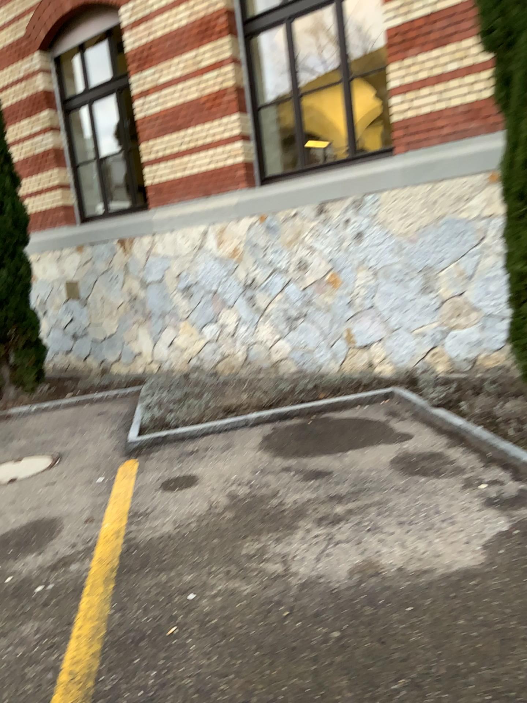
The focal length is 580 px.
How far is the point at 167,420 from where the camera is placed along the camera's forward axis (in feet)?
16.2

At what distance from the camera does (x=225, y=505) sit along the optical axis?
11.1 ft

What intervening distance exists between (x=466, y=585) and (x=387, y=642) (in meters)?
0.45

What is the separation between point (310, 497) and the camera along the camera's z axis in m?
3.30

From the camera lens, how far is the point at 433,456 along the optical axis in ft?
11.8

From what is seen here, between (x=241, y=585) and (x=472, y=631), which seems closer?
(x=472, y=631)

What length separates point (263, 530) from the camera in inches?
118

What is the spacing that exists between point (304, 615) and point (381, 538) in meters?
0.63

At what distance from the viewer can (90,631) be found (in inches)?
92.4

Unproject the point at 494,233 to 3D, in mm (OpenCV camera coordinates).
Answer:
(1858, -884, 4652)

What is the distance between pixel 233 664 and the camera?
2.00 m

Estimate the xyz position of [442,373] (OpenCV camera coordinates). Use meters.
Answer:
(1.46, 0.24, 4.70)

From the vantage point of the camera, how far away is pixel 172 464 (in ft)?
13.8

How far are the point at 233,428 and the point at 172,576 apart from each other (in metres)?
2.14

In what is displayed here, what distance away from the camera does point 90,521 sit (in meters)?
3.47

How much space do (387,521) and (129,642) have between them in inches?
51.8

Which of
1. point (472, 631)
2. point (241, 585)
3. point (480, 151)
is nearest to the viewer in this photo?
point (472, 631)

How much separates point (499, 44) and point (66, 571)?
3601 millimetres

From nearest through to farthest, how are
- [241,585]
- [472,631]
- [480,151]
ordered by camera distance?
[472,631] → [241,585] → [480,151]

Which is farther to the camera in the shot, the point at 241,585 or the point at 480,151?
the point at 480,151

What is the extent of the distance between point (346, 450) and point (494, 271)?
77.8 inches

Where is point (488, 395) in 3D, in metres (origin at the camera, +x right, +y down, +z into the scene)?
(1.51, 0.34, 3.88)
